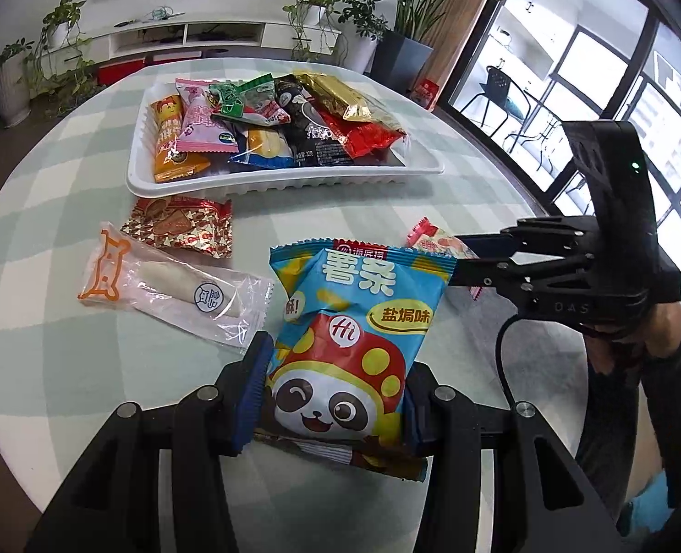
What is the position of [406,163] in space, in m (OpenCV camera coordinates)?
(0.066, -0.110, 0.257)

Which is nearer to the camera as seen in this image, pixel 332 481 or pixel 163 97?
pixel 332 481

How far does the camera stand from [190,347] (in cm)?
12.5

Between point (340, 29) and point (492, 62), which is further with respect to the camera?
point (492, 62)

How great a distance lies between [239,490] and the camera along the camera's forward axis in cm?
9.5

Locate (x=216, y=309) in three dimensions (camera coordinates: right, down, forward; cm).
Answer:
(-6.4, 1.7, 13.8)

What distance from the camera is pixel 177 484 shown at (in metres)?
0.041

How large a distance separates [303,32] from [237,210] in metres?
1.948

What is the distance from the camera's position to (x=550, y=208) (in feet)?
5.930

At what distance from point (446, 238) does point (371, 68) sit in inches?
90.10

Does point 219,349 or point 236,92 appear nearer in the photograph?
point 219,349

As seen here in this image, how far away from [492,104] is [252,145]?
297.3 centimetres

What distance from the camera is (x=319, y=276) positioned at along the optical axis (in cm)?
9.9

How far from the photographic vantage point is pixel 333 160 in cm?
21.5

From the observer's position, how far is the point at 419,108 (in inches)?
18.33

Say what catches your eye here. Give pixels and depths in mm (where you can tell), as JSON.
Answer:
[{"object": "red-gold packet", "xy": [183, 226], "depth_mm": 148}, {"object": "clear packet", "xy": [174, 290]}, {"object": "checked desk", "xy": [59, 203]}, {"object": "blue chip bag", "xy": [353, 326], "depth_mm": 90}, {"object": "white tray", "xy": [284, 182]}]

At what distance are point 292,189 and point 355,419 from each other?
18.0cm

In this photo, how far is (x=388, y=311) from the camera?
9.2 centimetres
